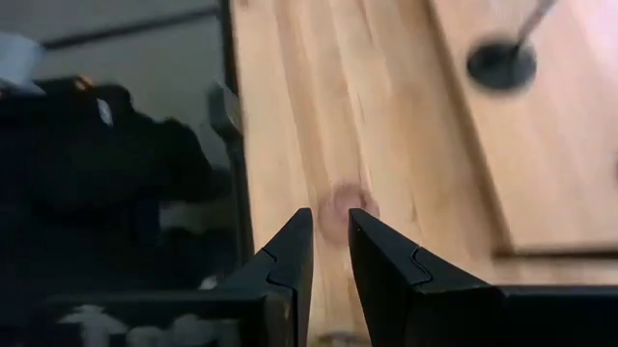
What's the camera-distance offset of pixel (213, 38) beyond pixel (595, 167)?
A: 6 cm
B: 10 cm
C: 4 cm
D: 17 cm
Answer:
D
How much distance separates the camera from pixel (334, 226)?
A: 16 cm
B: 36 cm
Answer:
B
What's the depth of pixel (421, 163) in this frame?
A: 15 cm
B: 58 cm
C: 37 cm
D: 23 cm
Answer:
C
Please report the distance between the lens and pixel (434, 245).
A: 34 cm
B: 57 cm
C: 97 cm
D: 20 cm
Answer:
A
